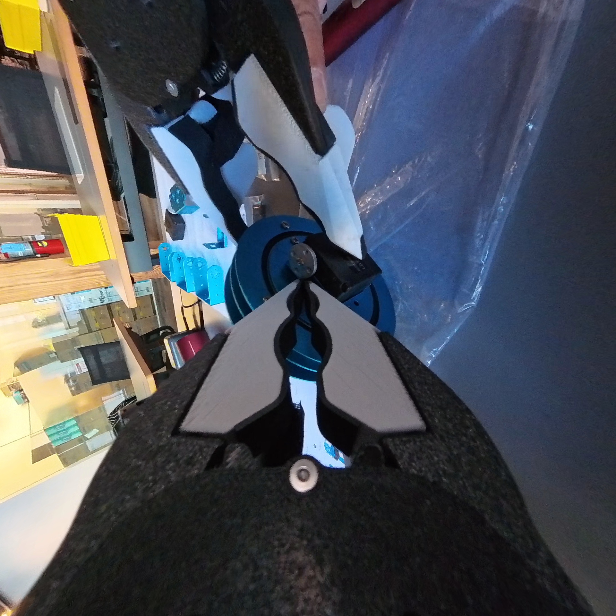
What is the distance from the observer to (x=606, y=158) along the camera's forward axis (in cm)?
11.4

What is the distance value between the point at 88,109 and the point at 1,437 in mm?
4721

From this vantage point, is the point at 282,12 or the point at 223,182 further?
the point at 223,182

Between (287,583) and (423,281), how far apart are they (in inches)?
7.14

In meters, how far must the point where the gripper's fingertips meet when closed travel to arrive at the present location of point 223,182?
0.085

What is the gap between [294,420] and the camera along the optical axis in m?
0.364

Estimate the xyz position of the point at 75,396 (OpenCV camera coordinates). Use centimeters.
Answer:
(-339.6, 129.3, 378.1)

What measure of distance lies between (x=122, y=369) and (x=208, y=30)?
2.732 metres

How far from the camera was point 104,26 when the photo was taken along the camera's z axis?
0.100m

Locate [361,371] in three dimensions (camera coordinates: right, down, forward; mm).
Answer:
(17, 20, 80)

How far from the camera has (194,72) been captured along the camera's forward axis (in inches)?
3.93

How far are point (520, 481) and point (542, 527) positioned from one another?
0.032 meters

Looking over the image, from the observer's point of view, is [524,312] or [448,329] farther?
[448,329]

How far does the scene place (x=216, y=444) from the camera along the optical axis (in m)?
0.060

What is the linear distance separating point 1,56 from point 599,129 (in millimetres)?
2837

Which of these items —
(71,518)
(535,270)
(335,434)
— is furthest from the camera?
(71,518)

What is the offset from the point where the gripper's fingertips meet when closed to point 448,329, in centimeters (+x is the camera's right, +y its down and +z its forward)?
(10.0, 3.0, 3.0)

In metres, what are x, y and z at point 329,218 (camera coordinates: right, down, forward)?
(0.011, -0.046, 0.131)

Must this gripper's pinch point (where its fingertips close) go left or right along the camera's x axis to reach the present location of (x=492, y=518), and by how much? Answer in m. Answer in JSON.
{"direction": "right", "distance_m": 0.035}

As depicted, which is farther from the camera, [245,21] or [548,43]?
[548,43]

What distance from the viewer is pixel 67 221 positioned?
1048mm

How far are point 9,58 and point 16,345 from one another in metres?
3.065

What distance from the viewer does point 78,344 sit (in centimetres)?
357.0

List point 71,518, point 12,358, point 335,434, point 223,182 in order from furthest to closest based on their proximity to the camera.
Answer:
point 71,518 → point 12,358 → point 223,182 → point 335,434

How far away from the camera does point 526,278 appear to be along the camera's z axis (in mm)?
145

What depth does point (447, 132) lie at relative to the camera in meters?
0.153

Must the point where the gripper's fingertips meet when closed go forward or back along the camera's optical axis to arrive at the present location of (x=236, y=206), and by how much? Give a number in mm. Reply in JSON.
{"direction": "forward", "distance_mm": 24}
